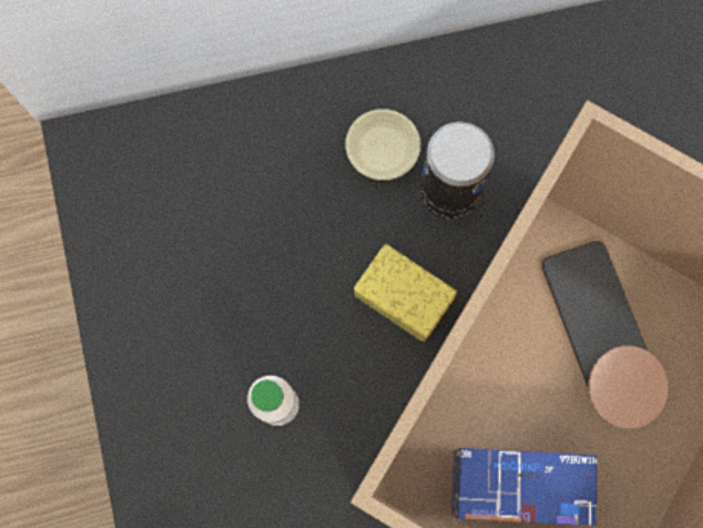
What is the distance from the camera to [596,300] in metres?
0.942

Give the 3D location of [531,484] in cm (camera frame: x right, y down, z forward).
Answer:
(17.4, 21.2, 83.3)

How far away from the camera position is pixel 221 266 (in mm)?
970

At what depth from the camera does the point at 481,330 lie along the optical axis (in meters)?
0.945

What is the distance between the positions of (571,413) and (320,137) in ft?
1.350

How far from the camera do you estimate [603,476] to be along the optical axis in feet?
2.972

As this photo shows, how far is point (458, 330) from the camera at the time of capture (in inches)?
28.61

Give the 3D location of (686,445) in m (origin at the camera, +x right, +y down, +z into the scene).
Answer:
(0.355, 0.192, 0.912)

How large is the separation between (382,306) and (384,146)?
0.192 m

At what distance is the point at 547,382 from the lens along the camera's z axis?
3.052 feet

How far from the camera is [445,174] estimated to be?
2.829 ft

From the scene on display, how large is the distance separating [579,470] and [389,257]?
0.290 m

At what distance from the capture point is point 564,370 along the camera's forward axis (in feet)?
3.061

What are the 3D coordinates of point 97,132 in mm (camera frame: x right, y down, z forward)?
(-283, -146, 1009)

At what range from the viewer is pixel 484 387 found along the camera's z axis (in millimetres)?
931
